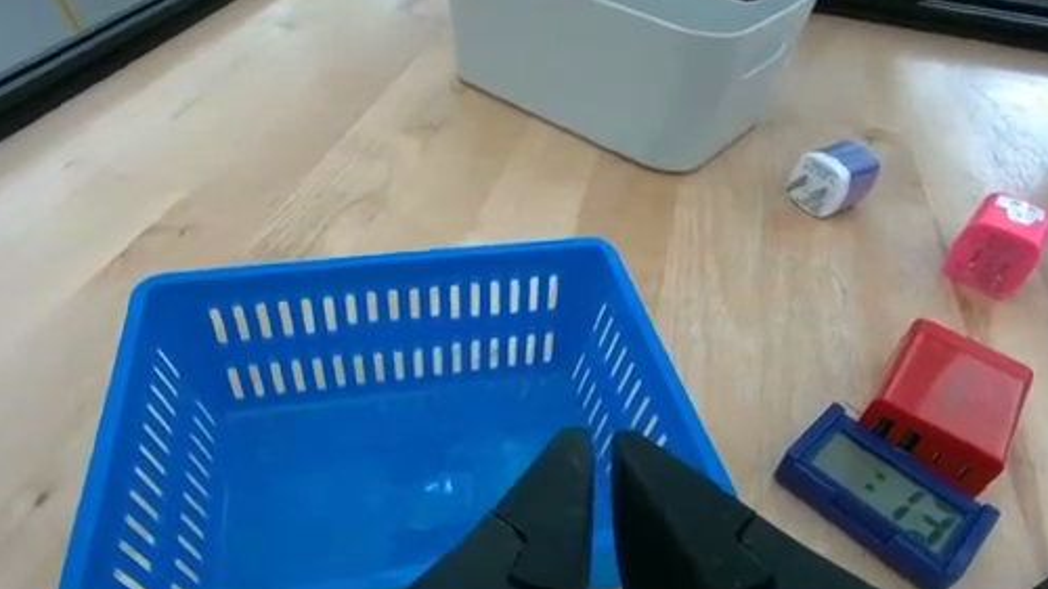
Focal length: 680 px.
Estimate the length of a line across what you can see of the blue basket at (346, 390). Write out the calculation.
Real size ≈ 15.1 cm
Edges: (98, 442), (690, 408)
Size in the image = √((690 − 98)² + (442 − 408)²) = 593 px
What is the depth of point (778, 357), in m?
0.290
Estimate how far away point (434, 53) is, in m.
0.473
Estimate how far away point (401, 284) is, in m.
0.230
